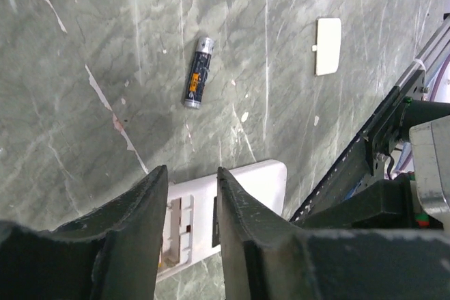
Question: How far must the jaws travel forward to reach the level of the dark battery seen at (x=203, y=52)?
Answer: ~6.5 centimetres

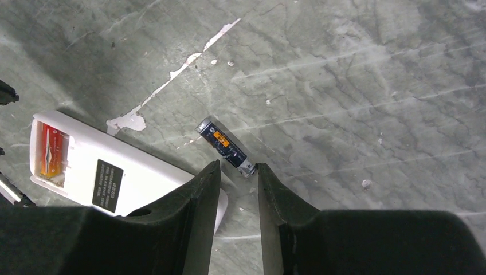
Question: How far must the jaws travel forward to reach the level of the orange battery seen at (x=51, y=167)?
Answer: ~0.7 centimetres

